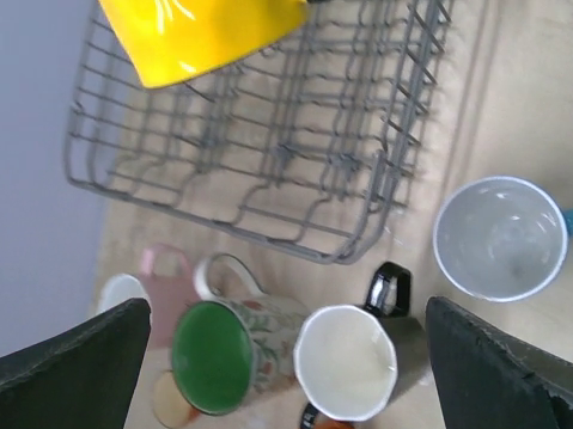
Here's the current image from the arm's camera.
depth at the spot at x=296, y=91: 52.4 centimetres
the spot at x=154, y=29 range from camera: 18.7 centimetres
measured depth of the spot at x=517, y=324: 36.9 centimetres
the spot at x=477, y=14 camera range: 41.6 centimetres
